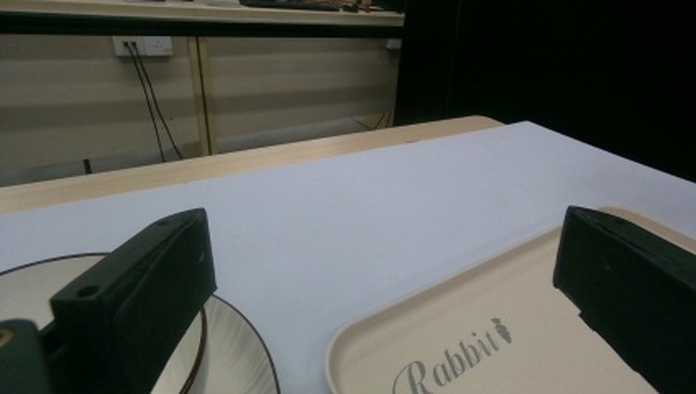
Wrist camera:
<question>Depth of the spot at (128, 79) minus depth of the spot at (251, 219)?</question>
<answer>89.2 cm.</answer>
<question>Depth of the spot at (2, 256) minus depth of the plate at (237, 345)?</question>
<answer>6.7 cm.</answer>
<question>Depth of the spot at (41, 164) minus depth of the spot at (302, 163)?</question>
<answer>76.0 cm.</answer>
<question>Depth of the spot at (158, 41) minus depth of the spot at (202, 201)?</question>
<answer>85.0 cm.</answer>
